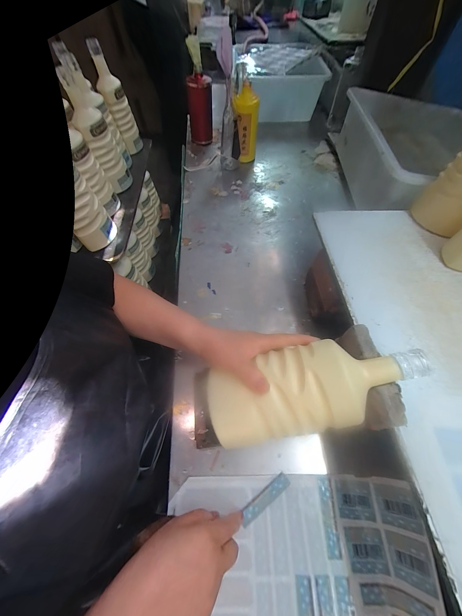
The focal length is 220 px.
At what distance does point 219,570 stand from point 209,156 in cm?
97.3

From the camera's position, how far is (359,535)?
0.296 meters

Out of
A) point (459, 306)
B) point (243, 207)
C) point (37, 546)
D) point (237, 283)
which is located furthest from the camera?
point (243, 207)

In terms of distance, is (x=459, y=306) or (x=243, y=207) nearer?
(x=459, y=306)

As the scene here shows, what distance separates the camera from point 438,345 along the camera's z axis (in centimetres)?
31.0

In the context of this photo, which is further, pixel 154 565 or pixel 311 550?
pixel 311 550

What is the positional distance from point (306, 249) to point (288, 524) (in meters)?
0.532

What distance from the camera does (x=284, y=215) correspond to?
0.631m

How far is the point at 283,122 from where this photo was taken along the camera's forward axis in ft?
2.839

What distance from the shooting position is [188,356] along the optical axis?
46.9cm

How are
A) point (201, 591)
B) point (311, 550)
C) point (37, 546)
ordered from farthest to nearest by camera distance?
1. point (311, 550)
2. point (201, 591)
3. point (37, 546)

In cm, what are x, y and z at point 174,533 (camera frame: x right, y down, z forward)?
(-6.2, 24.8, 24.2)

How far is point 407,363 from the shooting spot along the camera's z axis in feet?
0.824

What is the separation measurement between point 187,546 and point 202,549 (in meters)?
0.016

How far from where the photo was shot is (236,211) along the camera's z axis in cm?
63.2

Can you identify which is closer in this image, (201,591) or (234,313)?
(201,591)

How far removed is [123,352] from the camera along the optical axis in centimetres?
29.2

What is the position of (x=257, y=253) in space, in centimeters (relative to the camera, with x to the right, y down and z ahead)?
(6.8, -13.8, 55.9)

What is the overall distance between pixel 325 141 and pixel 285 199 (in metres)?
0.375

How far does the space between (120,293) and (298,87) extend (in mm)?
921

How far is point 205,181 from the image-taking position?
28.27 inches

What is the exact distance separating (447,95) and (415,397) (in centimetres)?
122.8

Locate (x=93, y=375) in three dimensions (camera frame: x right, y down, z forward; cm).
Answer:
(-15.3, 7.5, 24.4)
